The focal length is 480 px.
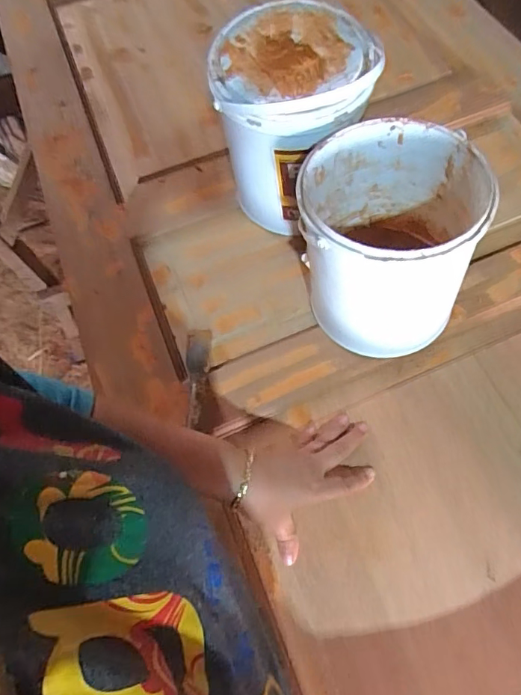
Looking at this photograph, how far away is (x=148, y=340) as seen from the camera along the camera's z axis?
2.002 feet

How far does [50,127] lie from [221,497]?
69.1cm

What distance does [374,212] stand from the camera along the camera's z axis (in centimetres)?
58.4

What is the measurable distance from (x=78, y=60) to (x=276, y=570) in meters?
0.884

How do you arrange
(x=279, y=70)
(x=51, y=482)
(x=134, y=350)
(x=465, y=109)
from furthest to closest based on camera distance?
(x=465, y=109) > (x=134, y=350) > (x=279, y=70) > (x=51, y=482)

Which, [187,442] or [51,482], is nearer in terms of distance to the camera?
[51,482]

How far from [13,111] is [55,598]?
3.025 feet

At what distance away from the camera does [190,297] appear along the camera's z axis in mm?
640

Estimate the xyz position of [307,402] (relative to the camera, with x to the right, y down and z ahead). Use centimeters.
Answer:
(5.6, 6.3, 55.9)

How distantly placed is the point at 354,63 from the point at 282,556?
511 mm

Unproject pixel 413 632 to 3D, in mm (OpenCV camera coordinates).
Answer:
(145, 265, 450)

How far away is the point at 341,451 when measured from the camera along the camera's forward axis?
1.647 ft

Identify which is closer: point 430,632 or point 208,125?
point 430,632

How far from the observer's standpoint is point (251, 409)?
22.03 inches

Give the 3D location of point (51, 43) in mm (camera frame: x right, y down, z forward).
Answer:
(-365, -539, 874)

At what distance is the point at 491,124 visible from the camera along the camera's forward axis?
2.363 feet

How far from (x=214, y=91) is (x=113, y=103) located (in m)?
0.404

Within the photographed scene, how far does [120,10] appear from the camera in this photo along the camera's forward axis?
3.067ft

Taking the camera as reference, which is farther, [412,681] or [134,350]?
[134,350]

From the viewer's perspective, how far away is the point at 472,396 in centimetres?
53.8

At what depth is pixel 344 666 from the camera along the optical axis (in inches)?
17.69

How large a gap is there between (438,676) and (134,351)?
46.2 centimetres

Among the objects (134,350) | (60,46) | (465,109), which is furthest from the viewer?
(60,46)
